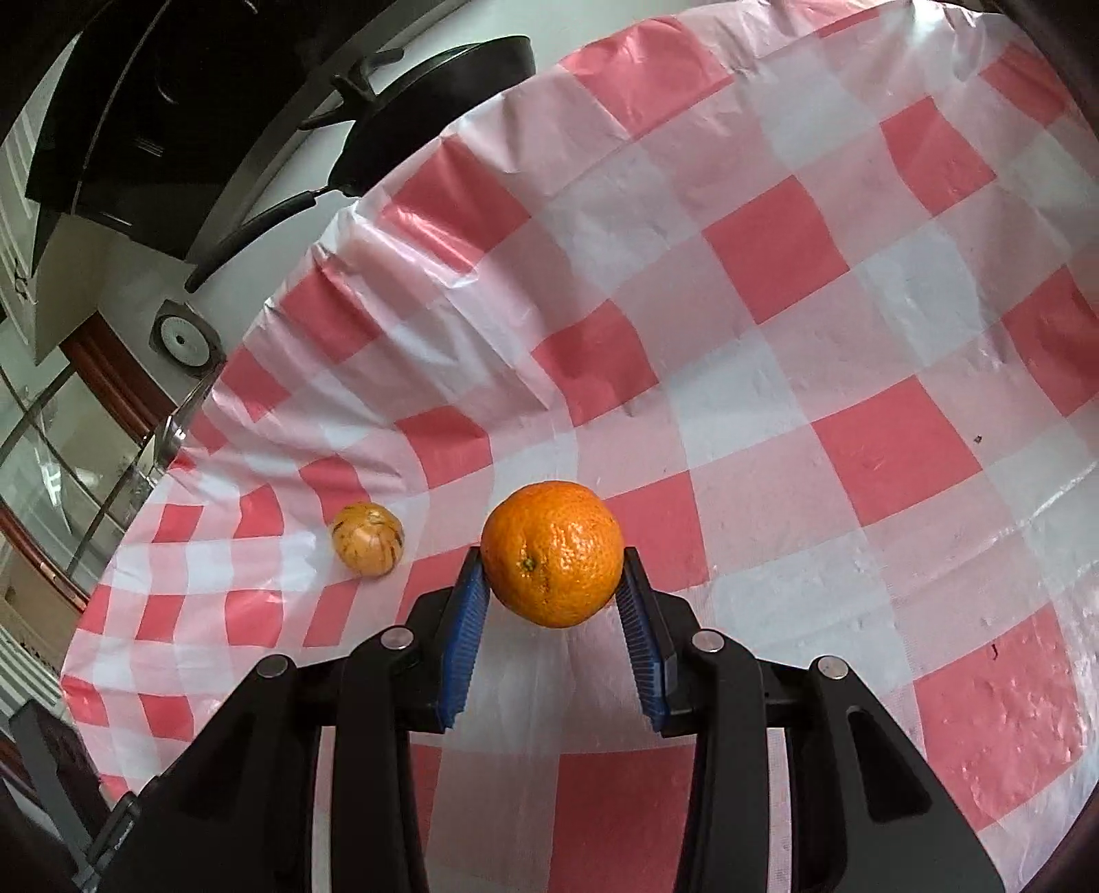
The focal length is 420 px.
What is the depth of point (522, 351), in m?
0.22
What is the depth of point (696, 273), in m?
0.18
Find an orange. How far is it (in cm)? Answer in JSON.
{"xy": [551, 554], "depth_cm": 9.9}
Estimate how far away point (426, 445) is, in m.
0.27
